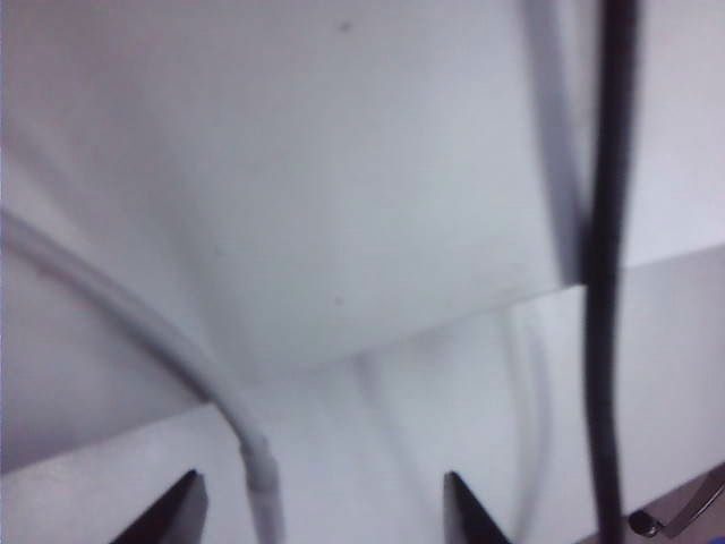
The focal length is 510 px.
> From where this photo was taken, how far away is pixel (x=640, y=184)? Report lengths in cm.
10.5 centimetres
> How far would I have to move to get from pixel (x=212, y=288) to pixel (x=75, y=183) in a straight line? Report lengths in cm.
2.3 centimetres
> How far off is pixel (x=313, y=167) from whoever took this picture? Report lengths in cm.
7.9 centimetres
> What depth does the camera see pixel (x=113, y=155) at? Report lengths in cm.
6.9 centimetres
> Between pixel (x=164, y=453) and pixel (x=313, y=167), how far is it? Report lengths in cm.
10.1 centimetres
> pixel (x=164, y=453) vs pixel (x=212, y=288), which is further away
pixel (x=164, y=453)
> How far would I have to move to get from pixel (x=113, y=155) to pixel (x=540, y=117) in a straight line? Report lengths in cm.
6.9 centimetres
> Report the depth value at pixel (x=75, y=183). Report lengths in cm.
6.8 centimetres
